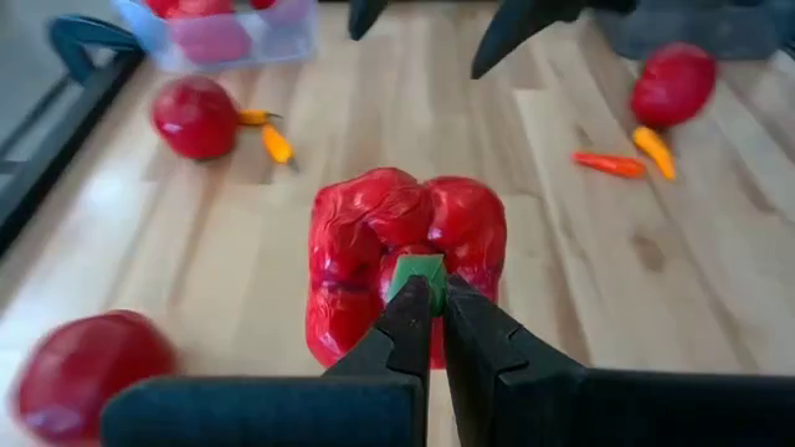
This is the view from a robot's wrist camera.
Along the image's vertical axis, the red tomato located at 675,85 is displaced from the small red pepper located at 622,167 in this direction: up.
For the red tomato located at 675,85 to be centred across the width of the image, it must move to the left.
